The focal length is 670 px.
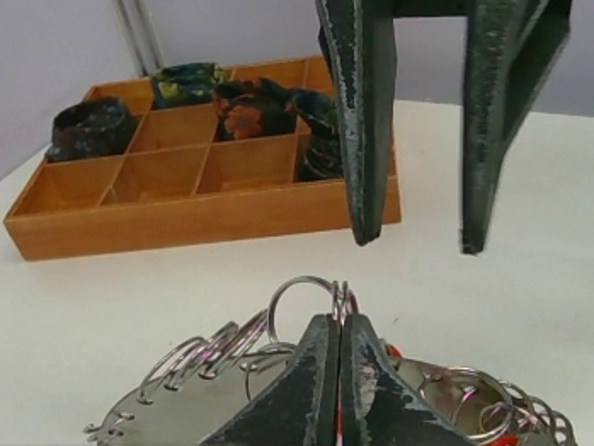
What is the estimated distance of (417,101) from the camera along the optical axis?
793 millimetres

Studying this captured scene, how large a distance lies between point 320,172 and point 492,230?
0.507 feet

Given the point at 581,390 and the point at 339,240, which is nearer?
the point at 581,390

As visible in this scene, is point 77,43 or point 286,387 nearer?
point 286,387

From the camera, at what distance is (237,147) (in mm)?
632

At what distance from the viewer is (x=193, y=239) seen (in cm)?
59.9

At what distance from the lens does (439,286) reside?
0.503 metres

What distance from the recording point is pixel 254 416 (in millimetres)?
90

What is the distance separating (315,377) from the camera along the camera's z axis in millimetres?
104

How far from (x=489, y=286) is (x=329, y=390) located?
1.372 feet

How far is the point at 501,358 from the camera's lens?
439mm

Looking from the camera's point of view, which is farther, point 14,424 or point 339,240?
point 339,240

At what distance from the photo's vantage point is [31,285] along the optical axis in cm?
60.1

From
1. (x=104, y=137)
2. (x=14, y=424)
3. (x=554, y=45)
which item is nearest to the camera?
(x=554, y=45)

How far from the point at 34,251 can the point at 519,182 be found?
17.45 inches

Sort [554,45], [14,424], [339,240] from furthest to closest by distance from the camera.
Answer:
1. [339,240]
2. [14,424]
3. [554,45]

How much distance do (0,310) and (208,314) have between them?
0.189 metres

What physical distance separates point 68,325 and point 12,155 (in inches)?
12.80

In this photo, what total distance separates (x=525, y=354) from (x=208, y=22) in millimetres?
628

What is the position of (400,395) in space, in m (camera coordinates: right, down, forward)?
(0.015, 0.025, 0.095)

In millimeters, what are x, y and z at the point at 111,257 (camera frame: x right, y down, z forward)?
(-166, 32, 612)

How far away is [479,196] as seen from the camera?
136 mm

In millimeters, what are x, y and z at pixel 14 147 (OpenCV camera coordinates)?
(-326, -87, 799)
